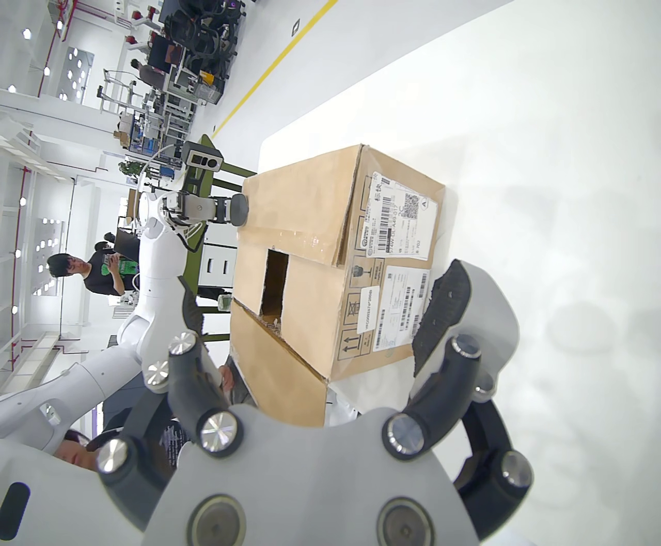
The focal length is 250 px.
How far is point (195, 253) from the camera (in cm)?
80.6
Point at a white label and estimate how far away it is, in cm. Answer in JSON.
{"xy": [405, 285], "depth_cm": 29.2}
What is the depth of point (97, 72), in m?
4.464
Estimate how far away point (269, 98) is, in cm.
243.2
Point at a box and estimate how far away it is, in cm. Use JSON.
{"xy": [338, 233], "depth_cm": 23.7}
